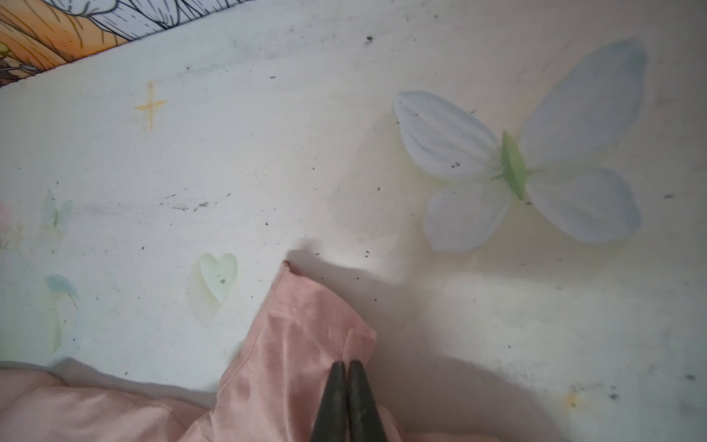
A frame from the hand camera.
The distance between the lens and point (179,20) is 19.7 centimeters.
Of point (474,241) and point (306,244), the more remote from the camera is point (306,244).
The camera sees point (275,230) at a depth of 16.0 centimeters.
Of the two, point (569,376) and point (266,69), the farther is point (266,69).
